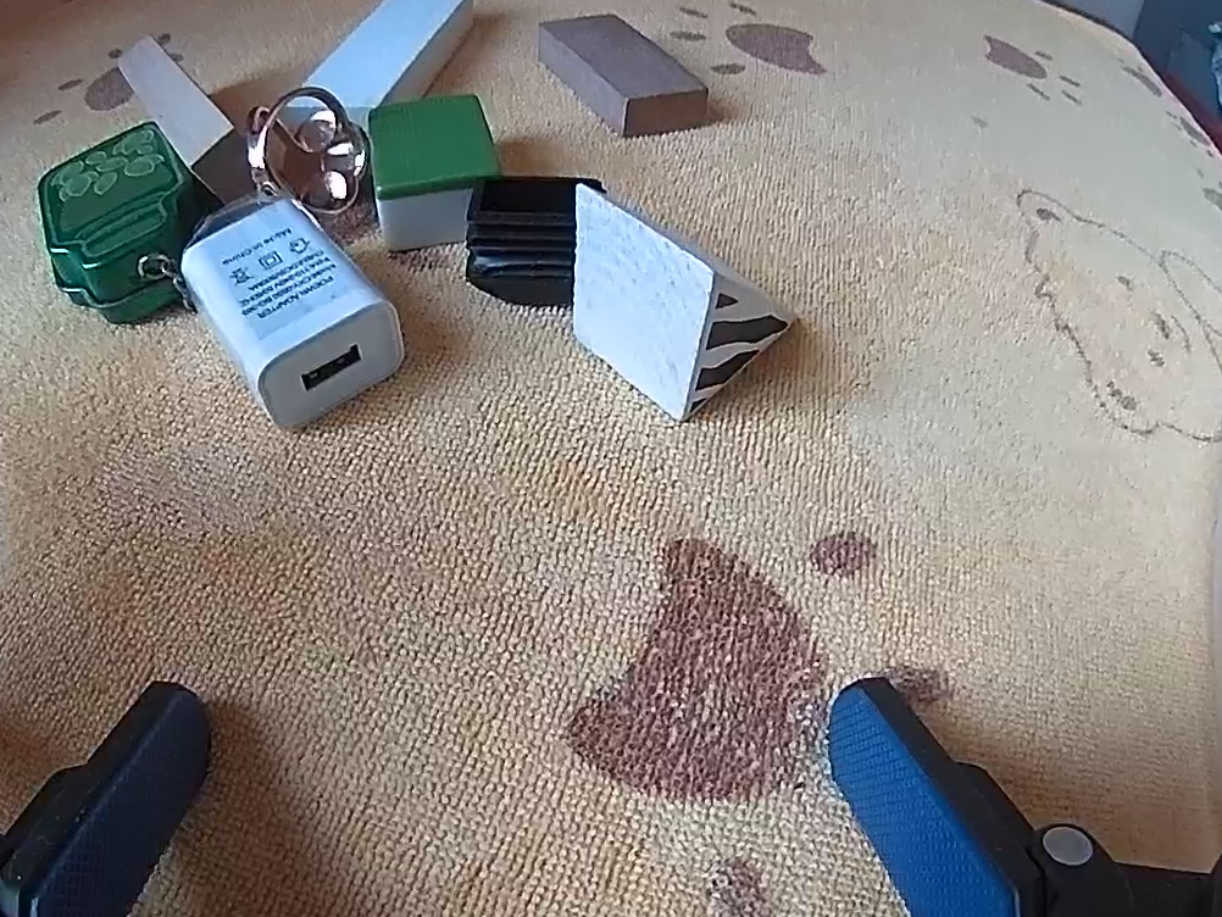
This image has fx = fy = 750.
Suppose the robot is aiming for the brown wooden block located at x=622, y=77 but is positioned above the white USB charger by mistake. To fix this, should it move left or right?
Right
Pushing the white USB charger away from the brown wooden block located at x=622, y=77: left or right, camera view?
Left
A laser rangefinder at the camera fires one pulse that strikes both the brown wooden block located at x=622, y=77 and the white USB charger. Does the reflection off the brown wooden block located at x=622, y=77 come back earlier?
No
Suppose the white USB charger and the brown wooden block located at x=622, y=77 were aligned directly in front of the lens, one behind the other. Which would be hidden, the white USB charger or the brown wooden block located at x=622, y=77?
The brown wooden block
